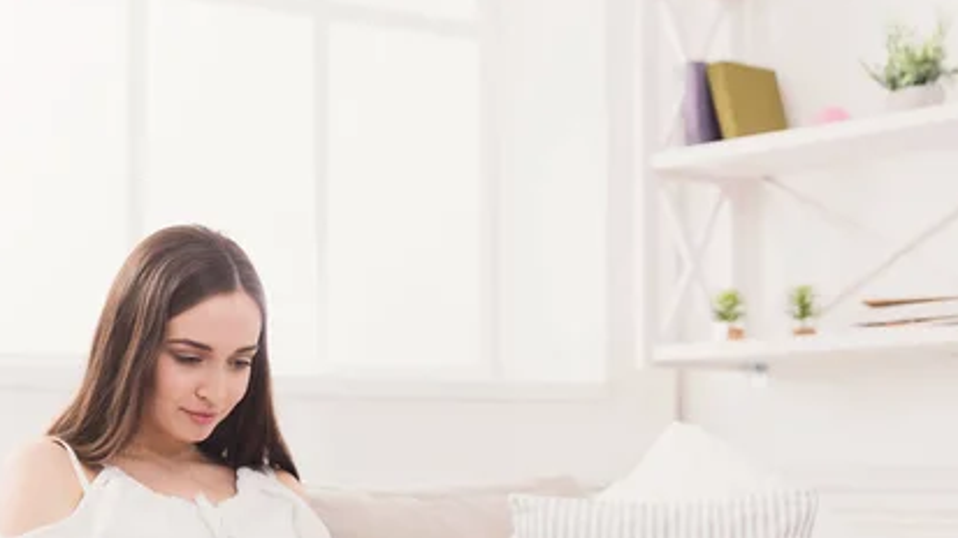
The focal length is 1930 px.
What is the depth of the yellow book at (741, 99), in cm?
384.2
